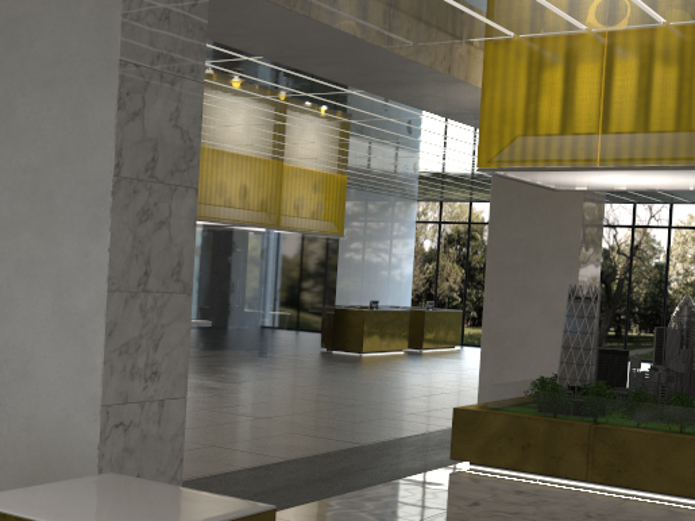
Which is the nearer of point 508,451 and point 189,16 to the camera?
point 189,16

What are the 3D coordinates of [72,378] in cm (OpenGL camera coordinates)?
(-237, -104, -995)

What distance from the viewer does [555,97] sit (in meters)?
16.5

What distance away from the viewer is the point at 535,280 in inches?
889

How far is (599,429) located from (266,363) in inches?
691

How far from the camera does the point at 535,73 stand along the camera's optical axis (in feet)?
54.4

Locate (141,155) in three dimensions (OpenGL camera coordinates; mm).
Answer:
(-1786, 938, -10193)

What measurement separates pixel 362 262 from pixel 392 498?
32.4 m

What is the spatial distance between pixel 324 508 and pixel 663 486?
494 cm

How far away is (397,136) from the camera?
28319 mm

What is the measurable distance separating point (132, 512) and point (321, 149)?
25.2 m

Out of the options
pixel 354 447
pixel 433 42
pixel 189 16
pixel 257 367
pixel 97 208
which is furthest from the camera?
pixel 257 367

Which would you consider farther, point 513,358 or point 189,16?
point 513,358

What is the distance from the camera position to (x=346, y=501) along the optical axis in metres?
13.8

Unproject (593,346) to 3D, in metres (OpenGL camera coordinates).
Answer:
(3.47, -1.29, -18.76)

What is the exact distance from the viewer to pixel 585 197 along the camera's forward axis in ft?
73.4

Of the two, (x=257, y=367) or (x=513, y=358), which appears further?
(x=257, y=367)

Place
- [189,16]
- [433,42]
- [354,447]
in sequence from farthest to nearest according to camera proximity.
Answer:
[354,447] → [433,42] → [189,16]

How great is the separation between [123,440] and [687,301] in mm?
12364

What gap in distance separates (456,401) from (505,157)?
10936mm

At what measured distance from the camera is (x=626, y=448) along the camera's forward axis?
1627 cm

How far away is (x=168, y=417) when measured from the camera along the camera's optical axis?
10760 mm

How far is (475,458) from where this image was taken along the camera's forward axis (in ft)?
56.0
